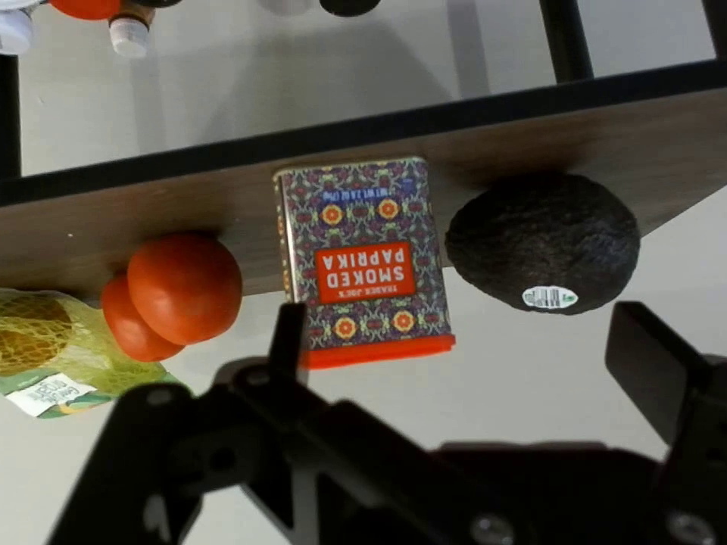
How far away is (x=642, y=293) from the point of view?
59.9 cm

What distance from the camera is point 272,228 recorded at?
315 mm

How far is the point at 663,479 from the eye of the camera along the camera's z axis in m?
0.078

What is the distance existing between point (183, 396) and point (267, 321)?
19.97 inches

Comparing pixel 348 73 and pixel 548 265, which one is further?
pixel 348 73

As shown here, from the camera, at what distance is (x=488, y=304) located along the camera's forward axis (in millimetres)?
626

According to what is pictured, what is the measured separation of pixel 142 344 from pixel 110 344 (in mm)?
74

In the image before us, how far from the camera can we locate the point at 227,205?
0.261 m

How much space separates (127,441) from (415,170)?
0.162 metres

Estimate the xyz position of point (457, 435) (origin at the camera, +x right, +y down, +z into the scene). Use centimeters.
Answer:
(10.4, 18.2, 61.9)

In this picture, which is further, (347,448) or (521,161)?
(521,161)

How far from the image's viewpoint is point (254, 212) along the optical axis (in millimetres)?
278

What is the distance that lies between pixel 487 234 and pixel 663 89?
91 mm

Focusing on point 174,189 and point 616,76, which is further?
point 174,189

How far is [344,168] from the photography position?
224mm

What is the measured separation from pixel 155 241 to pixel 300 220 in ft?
0.357

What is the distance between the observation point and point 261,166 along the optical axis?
221 millimetres

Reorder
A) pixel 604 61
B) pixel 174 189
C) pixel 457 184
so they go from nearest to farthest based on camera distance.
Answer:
pixel 174 189, pixel 457 184, pixel 604 61

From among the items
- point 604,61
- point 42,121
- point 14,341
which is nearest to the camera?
point 14,341

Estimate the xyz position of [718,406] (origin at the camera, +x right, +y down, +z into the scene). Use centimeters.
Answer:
(6.3, 2.4, 9.9)

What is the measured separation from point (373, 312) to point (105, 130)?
0.576m

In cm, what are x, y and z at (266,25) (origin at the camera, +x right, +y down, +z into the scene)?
(-11.4, -29.1, 65.4)

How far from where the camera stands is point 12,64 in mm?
534
